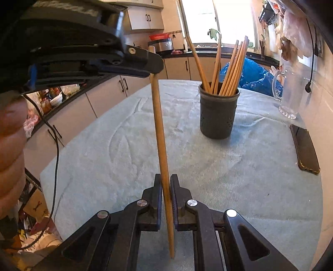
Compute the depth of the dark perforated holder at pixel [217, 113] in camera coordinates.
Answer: Along the camera's viewing axis, the dark perforated holder at pixel [217, 113] is 0.213 meters out.
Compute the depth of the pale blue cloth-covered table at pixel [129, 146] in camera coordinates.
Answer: Along the camera's viewing axis, the pale blue cloth-covered table at pixel [129, 146] is 0.286 meters out.
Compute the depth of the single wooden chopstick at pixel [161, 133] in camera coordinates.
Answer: Along the camera's viewing axis, the single wooden chopstick at pixel [161, 133] is 0.098 meters out.
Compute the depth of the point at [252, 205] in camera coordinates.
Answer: Along the camera's viewing axis, the point at [252, 205] is 0.143 meters out.
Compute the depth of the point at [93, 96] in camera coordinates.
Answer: Along the camera's viewing axis, the point at [93, 96] is 0.916 meters out.
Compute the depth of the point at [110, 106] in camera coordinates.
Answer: Along the camera's viewing axis, the point at [110, 106] is 1.100 meters out.
